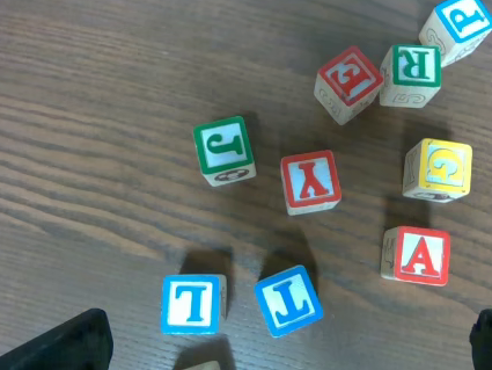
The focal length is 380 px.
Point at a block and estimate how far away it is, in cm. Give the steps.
Pixel: (349, 84)
Edge pixels: (323, 105), (372, 64)
Size in the image = √((372 − 323)² + (105 − 64)²) = 64 px
Actual size ≈ 3.8 cm
Depth = focal length × actual size / size in the image = 380 × 3.8 / 64 = 22.6 cm
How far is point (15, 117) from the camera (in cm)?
24.7
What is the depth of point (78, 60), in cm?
25.5
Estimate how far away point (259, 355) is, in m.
0.23
